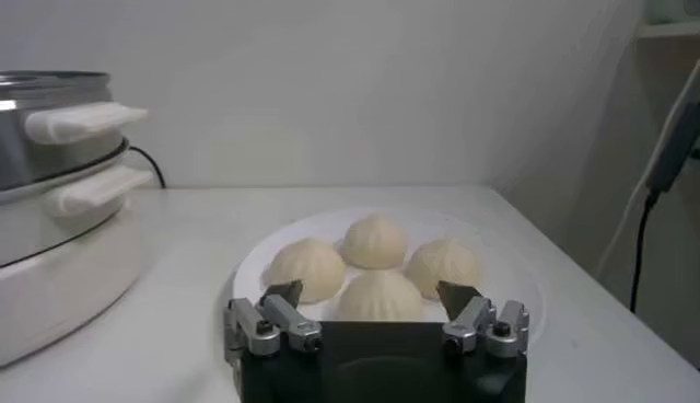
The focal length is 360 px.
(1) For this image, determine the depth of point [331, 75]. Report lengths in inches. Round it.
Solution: 24
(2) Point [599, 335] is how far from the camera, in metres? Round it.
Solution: 0.36
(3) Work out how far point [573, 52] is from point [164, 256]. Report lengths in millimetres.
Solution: 724
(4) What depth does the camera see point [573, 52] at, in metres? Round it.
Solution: 0.61
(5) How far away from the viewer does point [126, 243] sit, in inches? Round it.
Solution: 15
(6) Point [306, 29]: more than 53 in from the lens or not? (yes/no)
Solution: No.
